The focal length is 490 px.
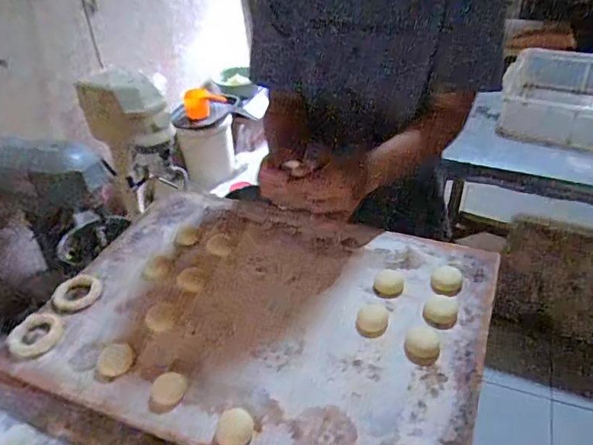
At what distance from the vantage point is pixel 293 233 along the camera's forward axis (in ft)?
2.745

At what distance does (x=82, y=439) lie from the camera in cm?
60.7

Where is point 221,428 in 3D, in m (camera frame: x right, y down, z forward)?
(-0.084, 0.232, 0.554)

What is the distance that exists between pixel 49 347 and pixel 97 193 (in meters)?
1.346

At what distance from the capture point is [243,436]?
54.6 cm

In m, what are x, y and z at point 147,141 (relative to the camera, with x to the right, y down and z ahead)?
(-0.683, -0.371, 2.273)

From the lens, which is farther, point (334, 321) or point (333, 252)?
point (333, 252)

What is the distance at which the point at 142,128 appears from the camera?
86.81 inches

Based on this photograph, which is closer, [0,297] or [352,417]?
[352,417]

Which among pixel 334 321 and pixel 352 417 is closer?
pixel 352 417

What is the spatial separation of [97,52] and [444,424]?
2.538 m

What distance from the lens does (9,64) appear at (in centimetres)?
224.6

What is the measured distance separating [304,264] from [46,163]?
1479 mm

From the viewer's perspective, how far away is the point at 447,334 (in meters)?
0.633

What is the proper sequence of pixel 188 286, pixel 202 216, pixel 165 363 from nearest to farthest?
pixel 165 363 → pixel 188 286 → pixel 202 216

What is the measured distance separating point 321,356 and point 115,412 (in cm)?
25.7

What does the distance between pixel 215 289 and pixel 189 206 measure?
0.243 meters

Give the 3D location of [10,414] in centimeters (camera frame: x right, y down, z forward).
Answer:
(-37.0, 24.9, 64.8)

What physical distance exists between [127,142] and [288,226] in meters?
1.675

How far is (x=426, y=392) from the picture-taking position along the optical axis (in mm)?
566

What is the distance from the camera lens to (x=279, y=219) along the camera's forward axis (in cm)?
82.9

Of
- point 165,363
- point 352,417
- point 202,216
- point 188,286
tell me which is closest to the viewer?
point 352,417

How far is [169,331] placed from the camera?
2.240ft
